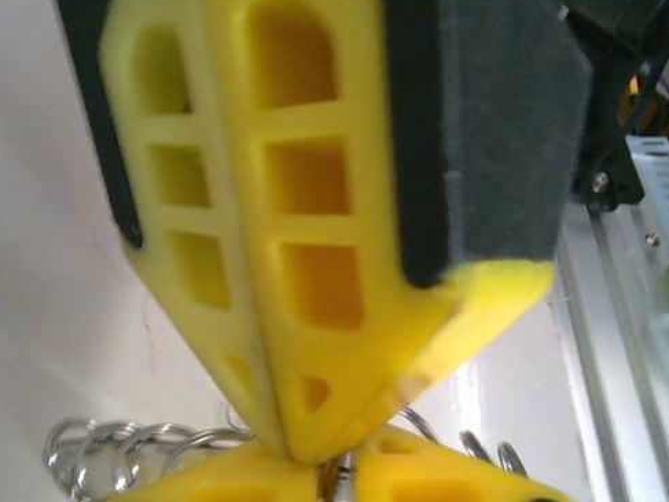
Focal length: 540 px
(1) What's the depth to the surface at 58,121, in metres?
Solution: roughly 0.341 m
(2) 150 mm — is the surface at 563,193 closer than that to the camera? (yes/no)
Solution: yes
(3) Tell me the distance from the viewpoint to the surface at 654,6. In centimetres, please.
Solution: roughly 30.2 cm
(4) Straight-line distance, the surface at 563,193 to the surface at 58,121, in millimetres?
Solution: roughly 351 mm
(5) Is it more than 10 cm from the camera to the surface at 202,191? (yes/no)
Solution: no
